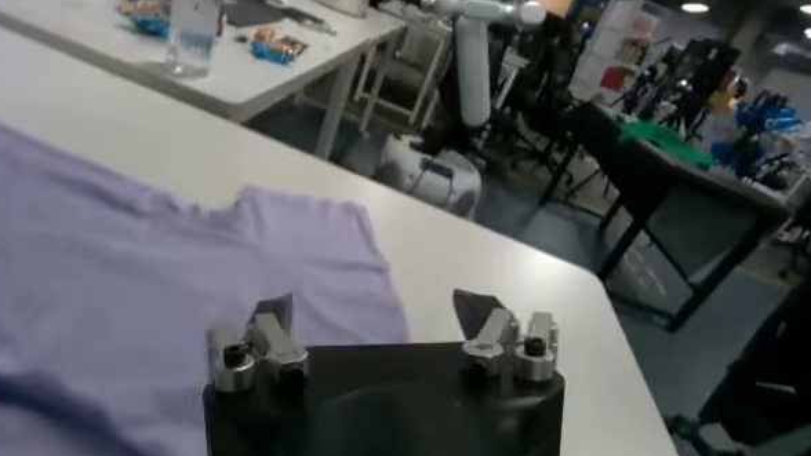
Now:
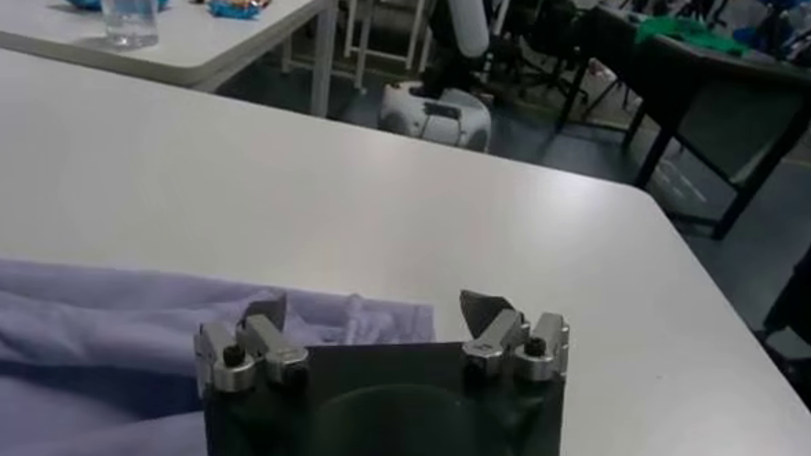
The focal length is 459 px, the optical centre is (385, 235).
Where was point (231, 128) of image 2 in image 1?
[264, 164]
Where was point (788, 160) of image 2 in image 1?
[741, 269]
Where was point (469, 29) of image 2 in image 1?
[473, 102]
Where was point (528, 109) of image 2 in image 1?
[517, 181]
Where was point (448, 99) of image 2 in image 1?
[445, 159]
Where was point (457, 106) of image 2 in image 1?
[451, 167]
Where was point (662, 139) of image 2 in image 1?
[632, 231]
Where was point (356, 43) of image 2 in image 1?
[367, 89]
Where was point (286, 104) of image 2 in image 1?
[292, 134]
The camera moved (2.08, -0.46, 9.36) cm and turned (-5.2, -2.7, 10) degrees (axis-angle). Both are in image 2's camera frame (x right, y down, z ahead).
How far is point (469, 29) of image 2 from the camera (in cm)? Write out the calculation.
Match in image 1: (473, 102)
Lens distortion: small
Corrected for the turn = (473, 102) rotated by (5.2, 2.7, -10) degrees = (470, 38)
Parallax in y = 38 - 29 = 9 px, too small to triangulate
Depth by eye ~ 200.5 cm
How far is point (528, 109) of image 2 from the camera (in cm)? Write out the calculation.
Match in image 1: (517, 181)
Lens distortion: small
Corrected for the turn = (517, 181) rotated by (5.2, 2.7, -10) degrees = (528, 112)
Parallax in y = 112 - 109 = 3 px, too small to triangulate
Depth by eye ~ 326.2 cm
